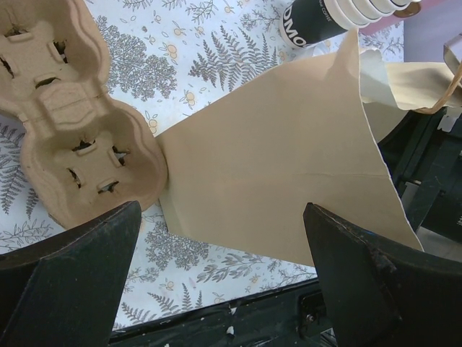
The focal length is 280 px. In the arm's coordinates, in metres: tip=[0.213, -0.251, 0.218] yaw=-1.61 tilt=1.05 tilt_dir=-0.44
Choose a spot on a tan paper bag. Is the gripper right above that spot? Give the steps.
Tan paper bag: at (286, 142)
Where the gripper would land: (143, 201)
Offset right in the picture ≈ 0.027 m
Offset up in the picture ≈ 0.036 m
Picture right, in the arm's axes = (cos(yaw), sin(yaw)) = (cos(-1.61), sin(-1.61)) = (-0.039, -0.999)
Picture up, in the arm's axes = (-sin(yaw), cos(yaw)) = (0.999, -0.039)
Move = offset right × picture right + offset up × picture up = 0.027 × (-0.039, -0.999) + 0.036 × (0.999, -0.039) = (0.035, -0.028) m
Goal = tip + move = (0.213, -0.251) + (0.035, -0.028) = (0.248, -0.279) m
Length of the move = √(0.035² + (-0.028)²) = 0.045 m
Lined up (within 0.02 m)? 0.045 ≥ 0.02, so no
